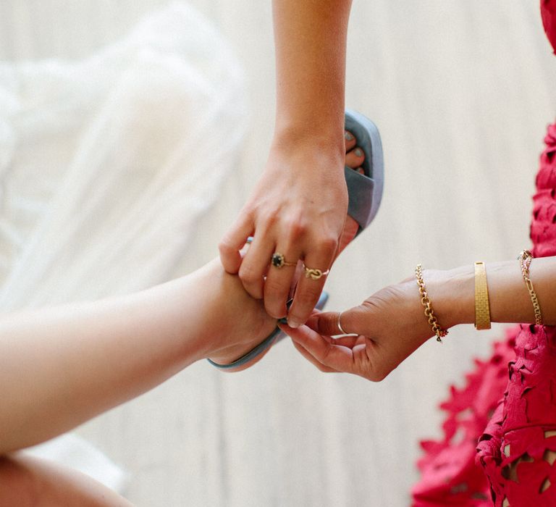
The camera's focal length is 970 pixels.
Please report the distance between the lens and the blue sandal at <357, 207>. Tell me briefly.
Around 85.4 cm.
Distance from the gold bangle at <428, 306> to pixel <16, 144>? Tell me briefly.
Best guess: 55.1 cm.
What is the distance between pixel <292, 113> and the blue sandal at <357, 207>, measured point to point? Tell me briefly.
Somewhere around 15.0 cm.
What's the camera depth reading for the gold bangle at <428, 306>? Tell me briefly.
Close to 72.3 cm.
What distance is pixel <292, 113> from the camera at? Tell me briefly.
73.4 cm or so.
